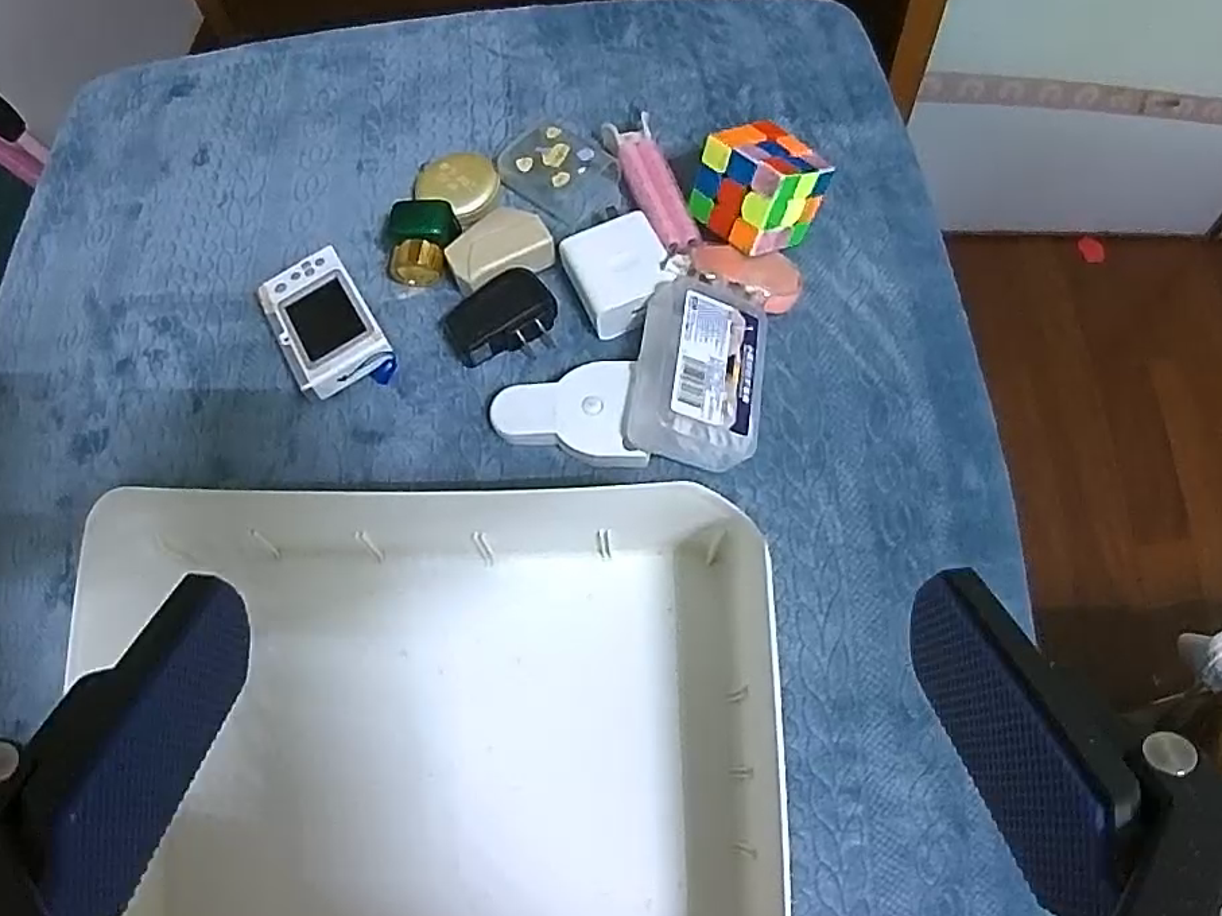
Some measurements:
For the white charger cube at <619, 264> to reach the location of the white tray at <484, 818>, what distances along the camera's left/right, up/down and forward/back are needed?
Left by 6.7 centimeters, then down by 27.0 centimeters, then back by 10.9 centimeters.
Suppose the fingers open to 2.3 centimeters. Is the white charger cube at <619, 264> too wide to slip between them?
Yes.
